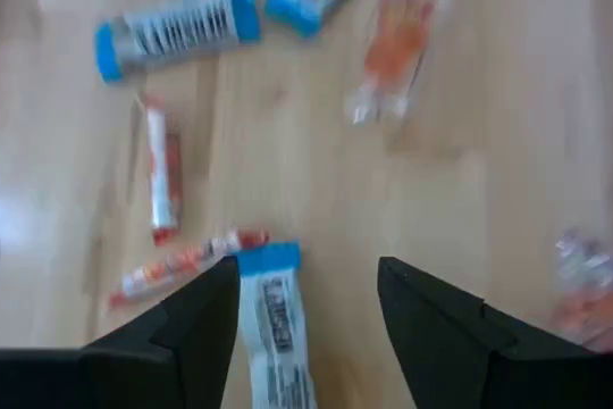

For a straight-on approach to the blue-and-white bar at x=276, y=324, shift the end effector 1.0 cm left and 4.6 cm down.
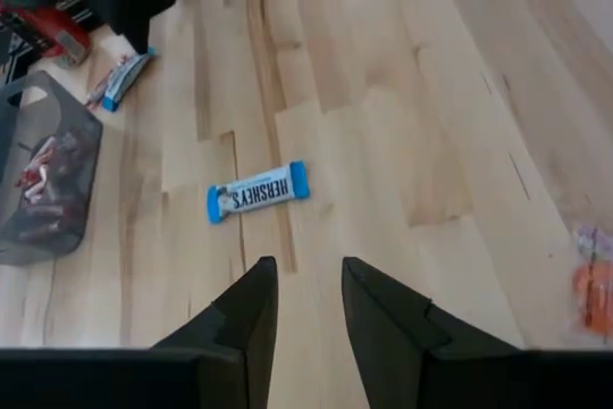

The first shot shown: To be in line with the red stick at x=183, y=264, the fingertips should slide 5.5 cm left.
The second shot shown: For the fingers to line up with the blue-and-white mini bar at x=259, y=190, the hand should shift 2.6 cm left.
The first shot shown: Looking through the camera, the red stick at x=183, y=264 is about 17.6 cm away.
